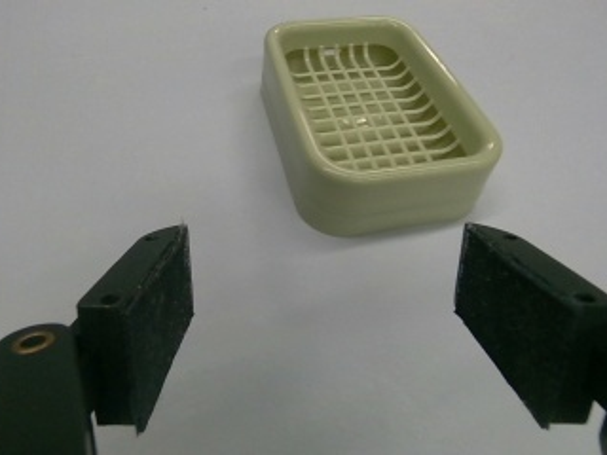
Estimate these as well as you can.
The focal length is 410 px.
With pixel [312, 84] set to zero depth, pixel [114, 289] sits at -14.5 centimeters.
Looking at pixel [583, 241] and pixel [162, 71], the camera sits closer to pixel [583, 241].
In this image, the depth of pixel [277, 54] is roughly 20.3 centimeters.
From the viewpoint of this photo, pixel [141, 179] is 18.7 centimeters away.
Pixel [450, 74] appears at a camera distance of 20.1 centimeters.
